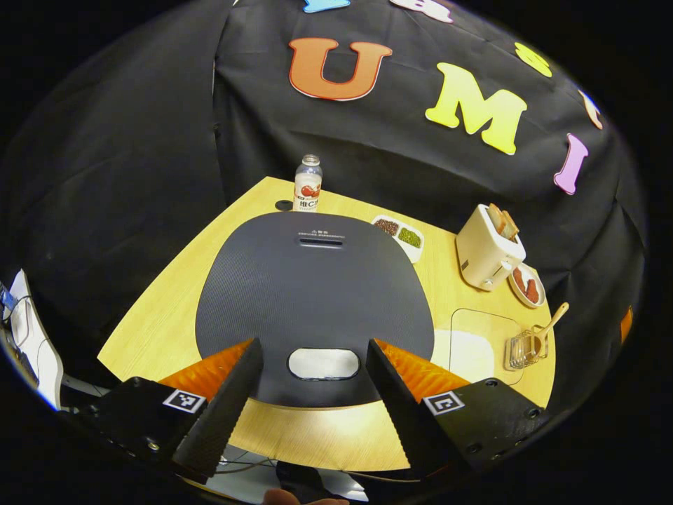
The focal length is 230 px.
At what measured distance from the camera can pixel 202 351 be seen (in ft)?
0.459

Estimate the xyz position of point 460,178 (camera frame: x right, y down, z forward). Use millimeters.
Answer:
(408, -273, 616)

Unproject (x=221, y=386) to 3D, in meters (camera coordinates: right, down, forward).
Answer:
(-0.054, 0.073, 0.078)

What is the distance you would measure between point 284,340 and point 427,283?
1.307ft

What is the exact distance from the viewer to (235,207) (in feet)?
1.825

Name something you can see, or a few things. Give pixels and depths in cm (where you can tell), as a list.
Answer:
- dark grey rice cooker [311, 294]: 19.8 cm
- wooden spoon [545, 330]
- clear chopstick holder [525, 349]

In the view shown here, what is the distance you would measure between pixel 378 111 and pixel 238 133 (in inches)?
18.73

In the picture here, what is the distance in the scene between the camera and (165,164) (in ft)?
1.696

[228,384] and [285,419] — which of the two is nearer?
[228,384]

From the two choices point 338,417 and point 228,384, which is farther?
point 338,417

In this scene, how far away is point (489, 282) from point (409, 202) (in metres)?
0.406

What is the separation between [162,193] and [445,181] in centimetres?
95.6

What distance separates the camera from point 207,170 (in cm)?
67.1

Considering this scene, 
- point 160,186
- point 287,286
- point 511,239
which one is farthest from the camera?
point 160,186

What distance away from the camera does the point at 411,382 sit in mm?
93

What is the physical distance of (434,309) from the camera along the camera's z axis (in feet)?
1.388

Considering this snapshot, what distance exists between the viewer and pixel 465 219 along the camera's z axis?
28.42 inches

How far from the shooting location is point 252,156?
0.696 m
